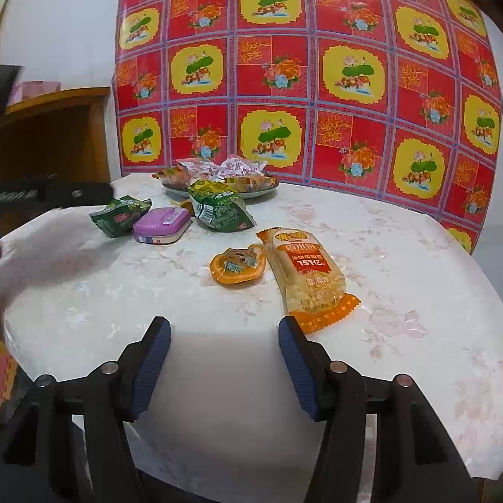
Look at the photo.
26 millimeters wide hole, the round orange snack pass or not no
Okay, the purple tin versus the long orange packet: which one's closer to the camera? long orange packet
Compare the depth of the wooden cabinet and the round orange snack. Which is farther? wooden cabinet
